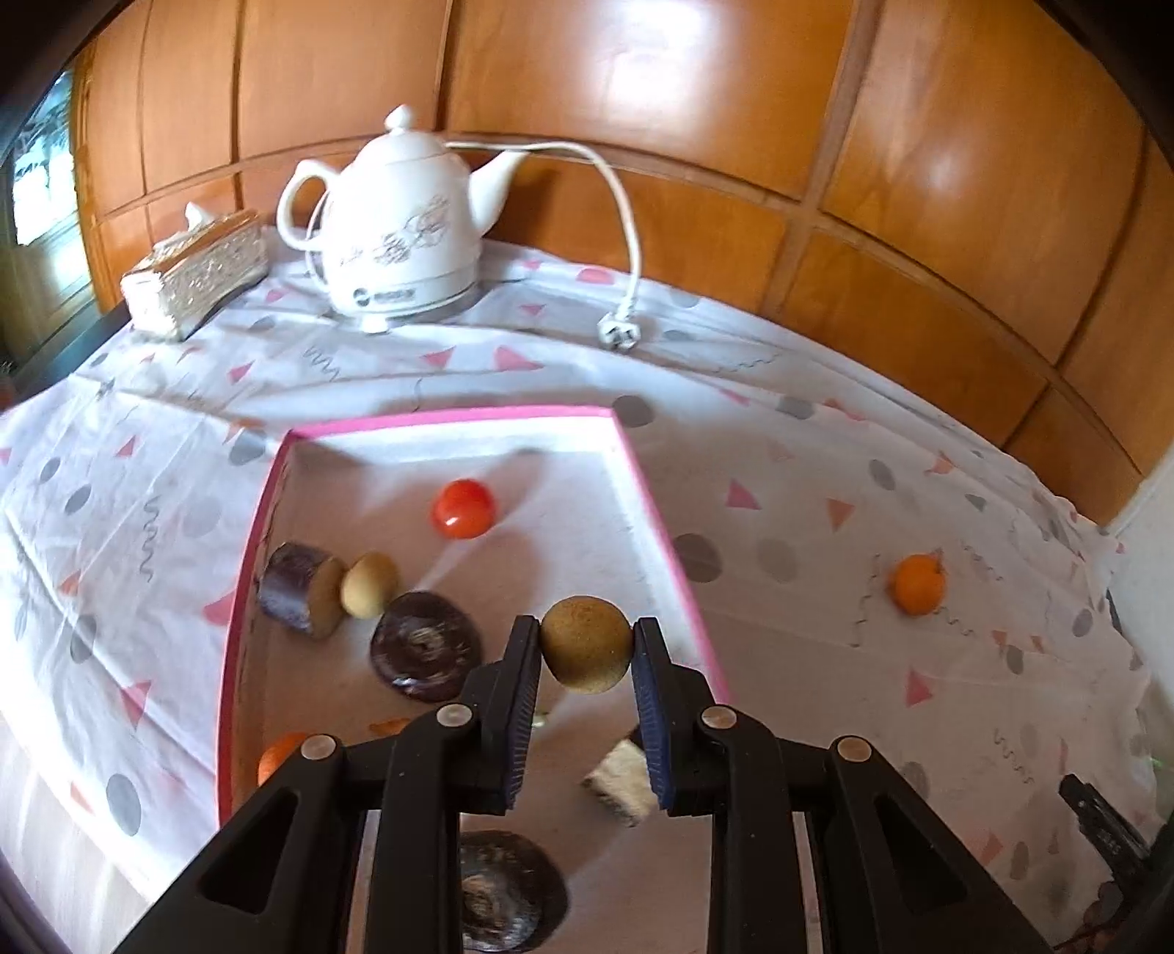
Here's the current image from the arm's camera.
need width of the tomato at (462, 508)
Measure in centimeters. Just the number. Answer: 2.9
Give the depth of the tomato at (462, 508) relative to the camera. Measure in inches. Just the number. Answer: 7.7
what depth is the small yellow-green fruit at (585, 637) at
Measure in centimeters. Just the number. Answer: 10.6
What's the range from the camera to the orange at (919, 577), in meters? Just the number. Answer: 0.222
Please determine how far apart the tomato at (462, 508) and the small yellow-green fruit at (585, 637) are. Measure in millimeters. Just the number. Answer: 109
